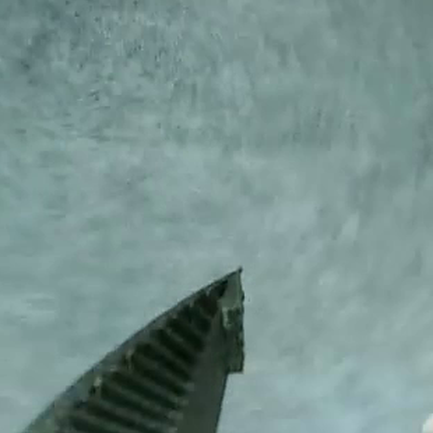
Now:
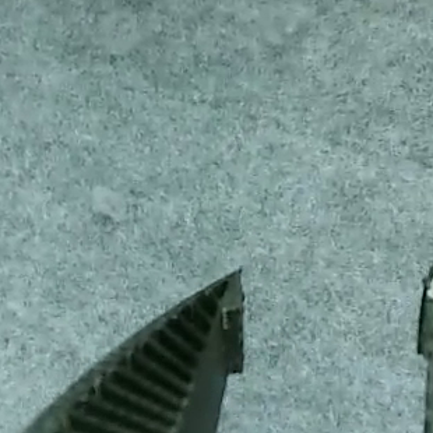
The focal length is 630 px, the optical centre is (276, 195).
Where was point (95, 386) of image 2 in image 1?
on the gripper
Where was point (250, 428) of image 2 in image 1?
hidden
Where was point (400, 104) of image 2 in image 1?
[149, 90]
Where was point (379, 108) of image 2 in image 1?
[132, 97]
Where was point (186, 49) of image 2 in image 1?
out of view
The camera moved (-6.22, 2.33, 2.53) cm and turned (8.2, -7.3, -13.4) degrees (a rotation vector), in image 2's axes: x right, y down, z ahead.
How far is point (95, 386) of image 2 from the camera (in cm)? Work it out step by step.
Match in image 1: it moves with the camera, so can't triangulate
Depth by eye ≈ 9.4 cm
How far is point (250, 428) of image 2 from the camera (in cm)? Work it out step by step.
Match in image 1: hidden, so can't triangulate
Depth by eye ≈ 25.6 cm
